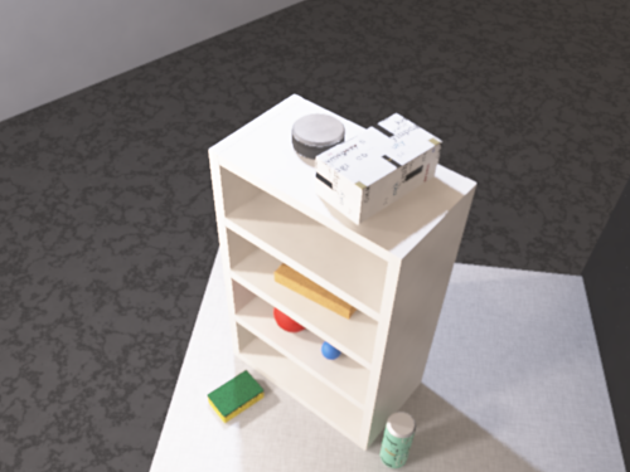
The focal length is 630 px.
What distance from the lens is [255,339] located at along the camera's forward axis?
4.602 ft

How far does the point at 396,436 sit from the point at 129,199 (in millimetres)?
1999

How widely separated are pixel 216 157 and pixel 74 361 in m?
1.488

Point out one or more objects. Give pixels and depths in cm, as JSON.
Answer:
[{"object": "box", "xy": [376, 168], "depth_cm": 87.5}, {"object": "sponge", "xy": [234, 395], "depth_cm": 128.6}, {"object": "can", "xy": [397, 439], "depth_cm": 113.0}]

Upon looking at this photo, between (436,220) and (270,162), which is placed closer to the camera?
(436,220)

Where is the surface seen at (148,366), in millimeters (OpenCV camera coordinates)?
(-580, 455, 2191)

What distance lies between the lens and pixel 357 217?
880 mm

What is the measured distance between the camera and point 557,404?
1325 mm

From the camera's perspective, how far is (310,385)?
1.322 metres

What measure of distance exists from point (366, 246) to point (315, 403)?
1.756ft

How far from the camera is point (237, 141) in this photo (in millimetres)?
1017

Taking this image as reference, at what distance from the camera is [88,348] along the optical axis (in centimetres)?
224.1

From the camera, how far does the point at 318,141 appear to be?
96.4cm

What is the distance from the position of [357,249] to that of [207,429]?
0.516 metres

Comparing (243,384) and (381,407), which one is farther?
(243,384)

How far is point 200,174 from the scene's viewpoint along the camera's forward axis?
293.2 centimetres

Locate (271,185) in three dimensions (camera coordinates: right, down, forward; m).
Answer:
(-0.065, -0.075, 0.945)

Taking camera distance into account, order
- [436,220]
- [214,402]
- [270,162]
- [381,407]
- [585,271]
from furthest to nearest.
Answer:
1. [585,271]
2. [214,402]
3. [381,407]
4. [270,162]
5. [436,220]
